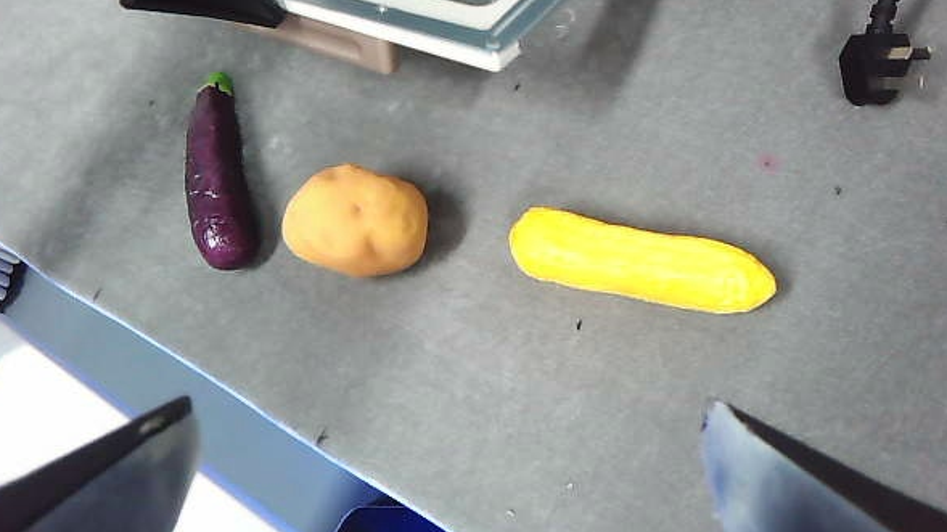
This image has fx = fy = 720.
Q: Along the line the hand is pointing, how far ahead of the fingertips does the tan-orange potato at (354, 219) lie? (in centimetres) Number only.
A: 27.0
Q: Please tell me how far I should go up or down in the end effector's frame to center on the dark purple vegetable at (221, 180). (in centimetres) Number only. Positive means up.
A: -4.1
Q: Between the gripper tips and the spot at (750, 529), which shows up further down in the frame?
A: the spot at (750, 529)
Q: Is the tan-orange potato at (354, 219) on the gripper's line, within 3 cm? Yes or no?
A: no
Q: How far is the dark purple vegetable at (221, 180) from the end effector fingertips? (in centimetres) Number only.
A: 38.2
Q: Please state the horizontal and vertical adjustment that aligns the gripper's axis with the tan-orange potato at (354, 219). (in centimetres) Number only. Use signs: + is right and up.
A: -5.4, -4.4
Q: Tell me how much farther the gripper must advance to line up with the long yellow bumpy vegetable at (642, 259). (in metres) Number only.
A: 0.220
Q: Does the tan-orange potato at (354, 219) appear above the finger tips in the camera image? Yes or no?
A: yes
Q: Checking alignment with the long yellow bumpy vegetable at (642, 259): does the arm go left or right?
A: right
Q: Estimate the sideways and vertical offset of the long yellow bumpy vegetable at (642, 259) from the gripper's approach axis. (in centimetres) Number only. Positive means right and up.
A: 9.4, -4.9
